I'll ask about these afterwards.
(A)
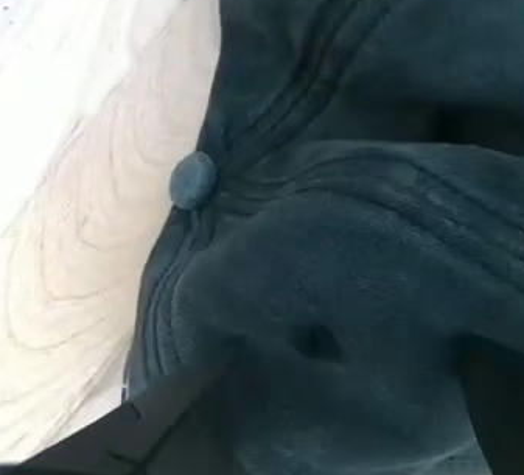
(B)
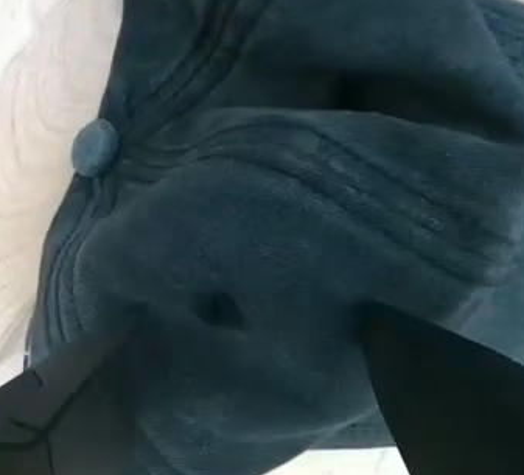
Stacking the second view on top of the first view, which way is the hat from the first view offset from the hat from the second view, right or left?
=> right
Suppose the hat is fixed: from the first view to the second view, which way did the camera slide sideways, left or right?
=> right
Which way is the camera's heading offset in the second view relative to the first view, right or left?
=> right
